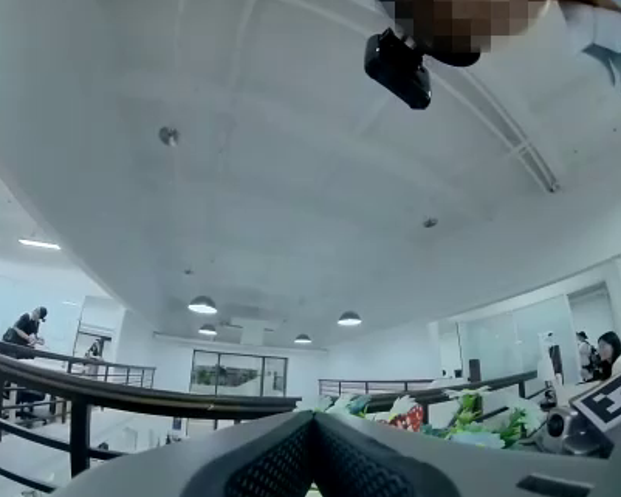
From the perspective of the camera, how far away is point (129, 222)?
10.317 ft

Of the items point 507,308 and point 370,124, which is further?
point 507,308

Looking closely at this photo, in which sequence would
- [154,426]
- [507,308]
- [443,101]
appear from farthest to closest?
1. [154,426]
2. [507,308]
3. [443,101]

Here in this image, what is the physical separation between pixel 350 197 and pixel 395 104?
56.87 inches

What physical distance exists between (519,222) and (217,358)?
7.939 meters

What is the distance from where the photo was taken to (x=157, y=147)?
2600mm

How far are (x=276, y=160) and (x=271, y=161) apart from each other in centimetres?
6.6

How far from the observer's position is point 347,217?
3806 millimetres

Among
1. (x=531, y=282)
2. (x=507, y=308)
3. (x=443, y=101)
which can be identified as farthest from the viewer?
(x=507, y=308)

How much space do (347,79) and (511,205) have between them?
3.266 metres

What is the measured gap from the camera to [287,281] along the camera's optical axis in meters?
5.709

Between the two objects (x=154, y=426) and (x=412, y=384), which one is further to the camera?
(x=154, y=426)

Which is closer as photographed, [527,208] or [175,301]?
[527,208]

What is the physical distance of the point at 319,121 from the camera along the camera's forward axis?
2.460m

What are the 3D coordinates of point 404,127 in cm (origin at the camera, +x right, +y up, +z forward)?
(103.1, 138.2, 244.4)

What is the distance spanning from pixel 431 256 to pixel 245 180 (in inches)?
147.01

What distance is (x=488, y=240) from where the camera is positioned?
11.348ft

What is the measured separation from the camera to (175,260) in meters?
4.809

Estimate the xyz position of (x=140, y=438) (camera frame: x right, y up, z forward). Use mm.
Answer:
(-5475, -5654, 4803)

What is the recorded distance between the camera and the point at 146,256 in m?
4.103

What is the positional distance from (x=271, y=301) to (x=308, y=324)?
1.416 m

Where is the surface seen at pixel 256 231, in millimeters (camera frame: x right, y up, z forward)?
(-955, 314, 4121)

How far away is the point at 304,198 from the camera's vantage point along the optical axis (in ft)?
11.457
